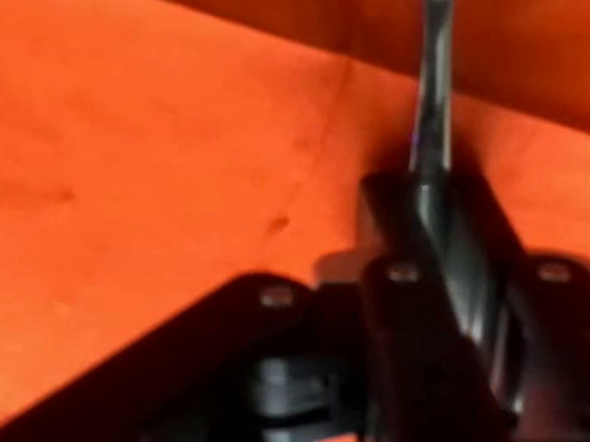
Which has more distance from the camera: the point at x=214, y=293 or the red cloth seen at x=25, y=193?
red cloth seen at x=25, y=193
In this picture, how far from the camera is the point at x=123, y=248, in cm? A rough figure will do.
17
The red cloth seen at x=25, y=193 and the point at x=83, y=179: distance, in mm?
12
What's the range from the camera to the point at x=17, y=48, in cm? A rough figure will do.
16
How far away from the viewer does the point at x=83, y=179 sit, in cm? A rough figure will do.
17
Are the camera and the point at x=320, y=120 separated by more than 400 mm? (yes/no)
No
